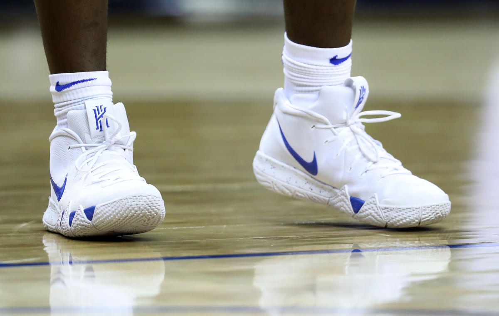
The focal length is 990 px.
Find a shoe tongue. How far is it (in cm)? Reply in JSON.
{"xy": [97, 121], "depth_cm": 133.2}
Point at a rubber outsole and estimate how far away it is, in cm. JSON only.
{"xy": [341, 196], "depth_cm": 142.7}
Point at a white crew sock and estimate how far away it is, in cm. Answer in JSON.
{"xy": [312, 70], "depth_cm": 144.4}
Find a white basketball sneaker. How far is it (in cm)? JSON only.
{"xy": [342, 161], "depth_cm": 142.0}
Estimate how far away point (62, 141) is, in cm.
136.3
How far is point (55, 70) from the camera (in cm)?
135.4
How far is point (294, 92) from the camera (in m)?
1.479
